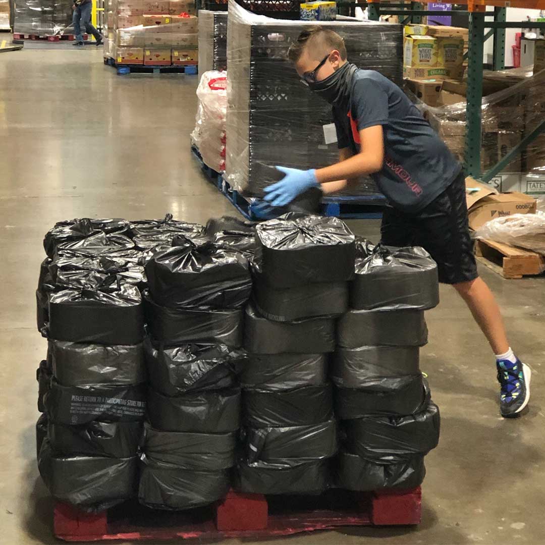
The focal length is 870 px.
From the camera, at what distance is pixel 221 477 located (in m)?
2.95

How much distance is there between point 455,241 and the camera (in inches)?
148

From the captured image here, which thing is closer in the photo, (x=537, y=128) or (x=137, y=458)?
(x=137, y=458)

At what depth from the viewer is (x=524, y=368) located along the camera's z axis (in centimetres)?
400

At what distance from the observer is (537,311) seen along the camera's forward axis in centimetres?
526

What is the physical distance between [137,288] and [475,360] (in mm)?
2263

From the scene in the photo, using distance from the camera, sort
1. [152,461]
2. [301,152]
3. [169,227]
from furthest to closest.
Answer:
[301,152] → [169,227] → [152,461]

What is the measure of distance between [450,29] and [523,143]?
244cm

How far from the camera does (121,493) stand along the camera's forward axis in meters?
2.92

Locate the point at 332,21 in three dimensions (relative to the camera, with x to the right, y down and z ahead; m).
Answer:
(0.50, -2.06, 7.15)

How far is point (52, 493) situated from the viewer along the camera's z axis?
9.53 ft

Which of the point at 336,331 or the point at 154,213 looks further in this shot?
the point at 154,213

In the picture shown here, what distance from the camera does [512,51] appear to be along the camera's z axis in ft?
49.3

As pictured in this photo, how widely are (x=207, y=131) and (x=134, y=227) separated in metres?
4.76

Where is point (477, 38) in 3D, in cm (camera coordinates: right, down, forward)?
(168, -192, 712)

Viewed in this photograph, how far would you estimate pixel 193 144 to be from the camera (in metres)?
9.84

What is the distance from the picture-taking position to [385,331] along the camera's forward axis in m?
2.92

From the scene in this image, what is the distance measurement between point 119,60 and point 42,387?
15.1 m

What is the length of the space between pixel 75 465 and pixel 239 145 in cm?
459

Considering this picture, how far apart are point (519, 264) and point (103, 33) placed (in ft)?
57.9

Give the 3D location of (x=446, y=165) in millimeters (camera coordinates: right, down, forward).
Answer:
(747, -457, 3723)

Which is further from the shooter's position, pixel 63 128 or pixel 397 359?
pixel 63 128

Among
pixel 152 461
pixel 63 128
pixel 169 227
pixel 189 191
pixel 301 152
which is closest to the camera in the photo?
pixel 152 461
